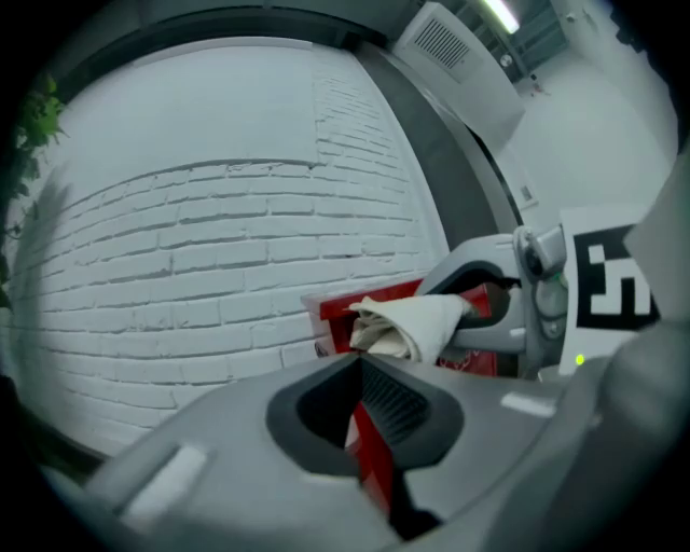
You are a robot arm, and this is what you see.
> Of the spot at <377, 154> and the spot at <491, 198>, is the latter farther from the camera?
No.
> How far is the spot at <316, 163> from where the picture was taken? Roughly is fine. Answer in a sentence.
The camera sees the spot at <316, 163> at a depth of 46 cm.
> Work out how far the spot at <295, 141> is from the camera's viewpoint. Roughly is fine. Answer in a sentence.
Relative to the camera, the spot at <295, 141> sits at a depth of 44 cm.
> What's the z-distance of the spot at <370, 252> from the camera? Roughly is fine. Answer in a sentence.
From where the picture was taken, the spot at <370, 252> is about 47 cm away.
